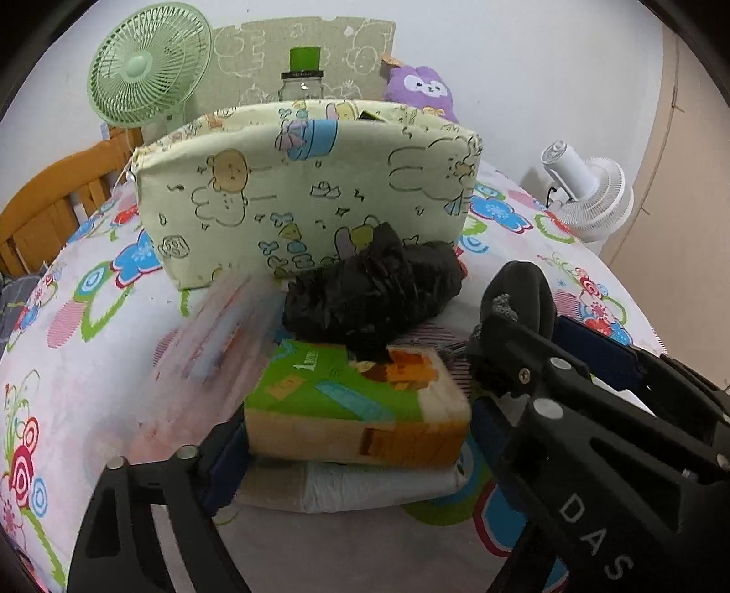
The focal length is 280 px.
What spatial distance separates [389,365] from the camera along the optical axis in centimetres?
10.4

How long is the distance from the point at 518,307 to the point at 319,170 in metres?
0.11

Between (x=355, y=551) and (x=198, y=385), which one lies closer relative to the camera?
(x=355, y=551)

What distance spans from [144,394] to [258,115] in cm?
24.3

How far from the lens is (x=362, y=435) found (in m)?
0.08

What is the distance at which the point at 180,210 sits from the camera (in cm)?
11.5

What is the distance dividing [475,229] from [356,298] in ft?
0.57

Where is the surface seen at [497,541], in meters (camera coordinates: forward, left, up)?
(0.082, -0.055, -0.095)

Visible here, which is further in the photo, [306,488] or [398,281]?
[398,281]

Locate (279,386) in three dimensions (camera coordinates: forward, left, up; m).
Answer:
(0.088, 0.029, -0.022)

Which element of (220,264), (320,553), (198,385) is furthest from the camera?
(220,264)

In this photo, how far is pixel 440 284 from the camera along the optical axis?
148 millimetres

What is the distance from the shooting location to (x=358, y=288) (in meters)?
0.13

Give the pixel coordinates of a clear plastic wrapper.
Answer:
(210, 338)

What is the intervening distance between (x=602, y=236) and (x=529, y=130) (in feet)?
1.14

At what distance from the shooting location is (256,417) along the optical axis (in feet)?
0.26

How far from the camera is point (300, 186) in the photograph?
126 mm

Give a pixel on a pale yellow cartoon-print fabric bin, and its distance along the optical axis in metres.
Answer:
(301, 187), 0.127 metres

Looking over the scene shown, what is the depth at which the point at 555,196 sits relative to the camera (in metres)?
0.56

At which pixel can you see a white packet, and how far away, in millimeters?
(365, 488), 86 millimeters

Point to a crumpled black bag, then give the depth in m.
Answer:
[374,292], 0.128 m
